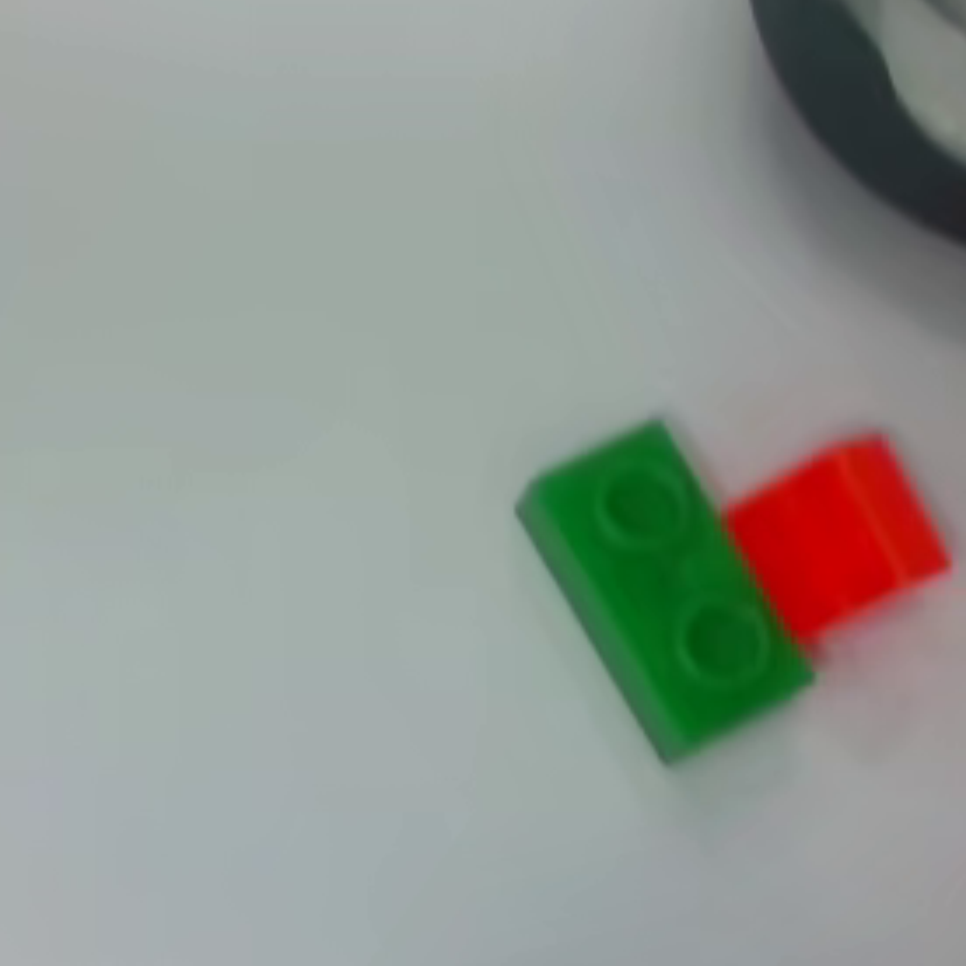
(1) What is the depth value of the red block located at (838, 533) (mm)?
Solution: 209 millimetres or so.
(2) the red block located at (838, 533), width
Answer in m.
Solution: Around 0.017 metres across.
